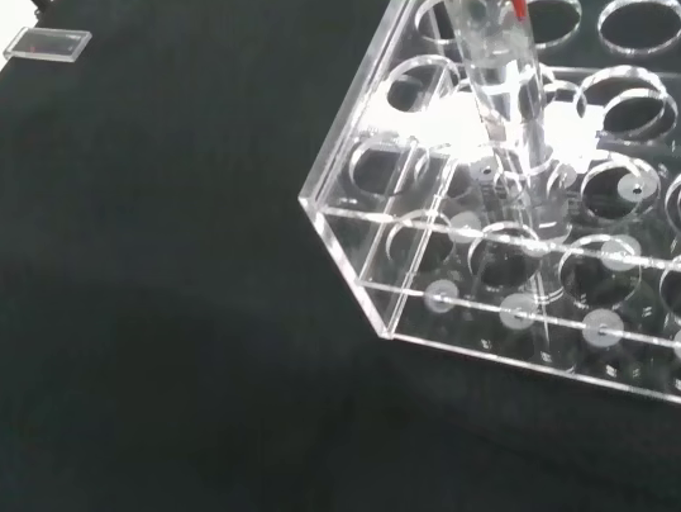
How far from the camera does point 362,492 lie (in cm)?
21.8

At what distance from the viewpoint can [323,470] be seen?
0.225 meters

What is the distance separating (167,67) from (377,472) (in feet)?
0.687

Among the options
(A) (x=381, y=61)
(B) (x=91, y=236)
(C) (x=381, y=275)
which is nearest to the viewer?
(A) (x=381, y=61)

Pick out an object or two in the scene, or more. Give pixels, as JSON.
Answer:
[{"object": "clear tube", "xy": [508, 100]}]

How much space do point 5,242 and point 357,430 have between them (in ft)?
0.568

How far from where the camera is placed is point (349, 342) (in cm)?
24.4

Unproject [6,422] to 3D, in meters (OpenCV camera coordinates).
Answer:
(-0.112, 0.056, 0.268)

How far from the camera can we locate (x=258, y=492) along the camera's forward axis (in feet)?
0.747

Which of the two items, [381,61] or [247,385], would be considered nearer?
[381,61]

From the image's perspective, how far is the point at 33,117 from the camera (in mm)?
353

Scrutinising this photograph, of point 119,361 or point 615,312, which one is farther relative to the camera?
point 119,361

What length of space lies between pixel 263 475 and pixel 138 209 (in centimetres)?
12.4

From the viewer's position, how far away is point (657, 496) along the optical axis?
7.66 inches

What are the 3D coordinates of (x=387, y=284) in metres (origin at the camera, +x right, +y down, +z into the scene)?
(0.014, 0.009, 0.230)

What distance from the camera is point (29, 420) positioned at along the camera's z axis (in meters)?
0.266

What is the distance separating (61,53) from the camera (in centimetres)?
37.3

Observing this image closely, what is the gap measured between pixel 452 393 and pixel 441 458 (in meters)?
0.019
